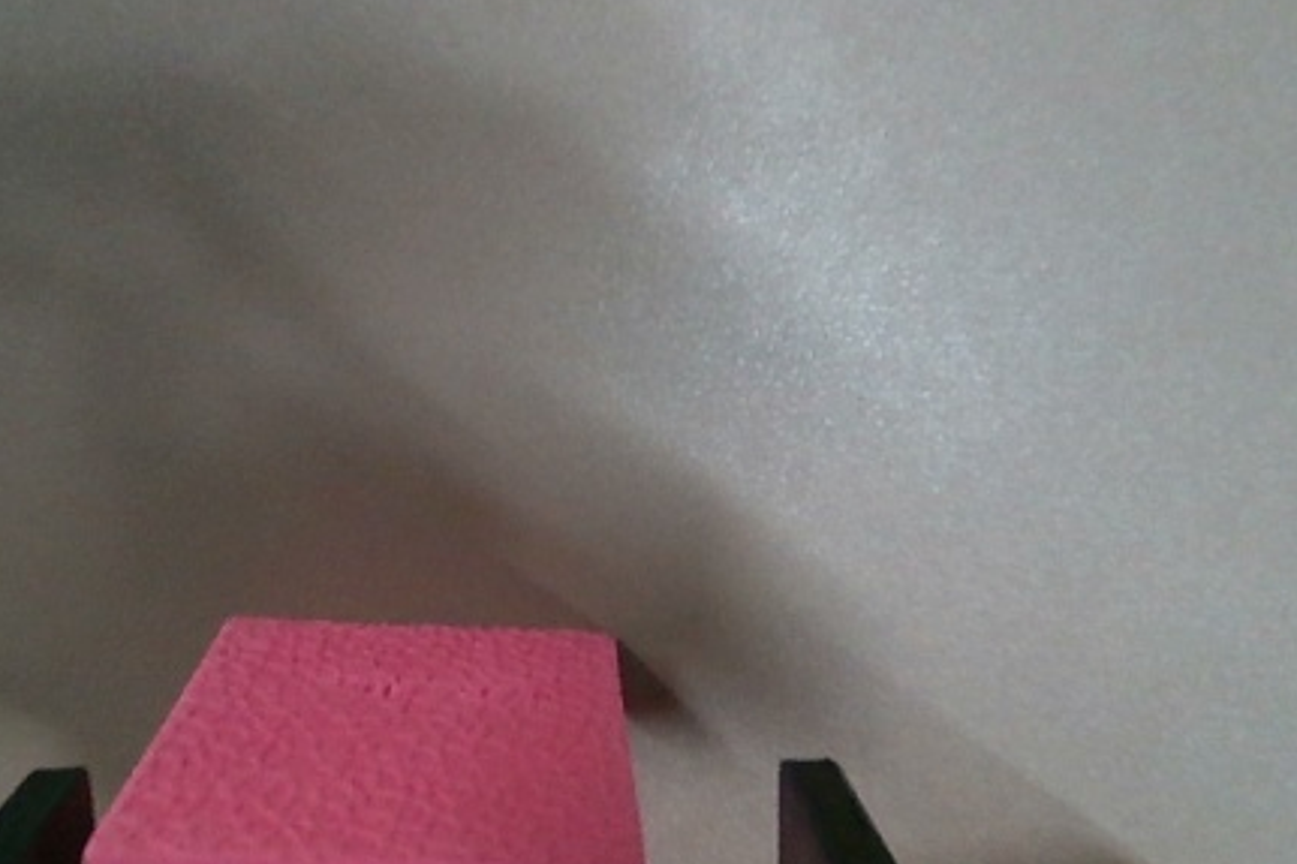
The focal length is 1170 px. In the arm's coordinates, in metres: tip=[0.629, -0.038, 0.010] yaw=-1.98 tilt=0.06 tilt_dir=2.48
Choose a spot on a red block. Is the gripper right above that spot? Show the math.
Red block: pixel (359, 859)
Going straight down, the gripper lands at: (439, 778)
Offset right in the image ≈ -0.005 m
Offset up in the image ≈ 0.016 m (measured parallel to the ground, though from here the point appears below the landing spot)
Image right, in the arm's axes = (cos(yaw), sin(yaw)) = (cos(-1.98), sin(-1.98)) = (-0.398, -0.917)
Image up, in the arm's axes = (-sin(yaw), cos(yaw)) = (0.917, -0.398)
Move = offset right × image right + offset up × image up = -0.005 × (-0.398, -0.917) + 0.016 × (0.917, -0.398) = (0.017, -0.002) m
New position = tip + move = (0.629, -0.038) + (0.017, -0.002) = (0.646, -0.040) m
Distance to move = √(0.017² + (-0.002)²) = 0.017 m
Lined up (within 0.02 m)? 0.017 < 0.02, so yes
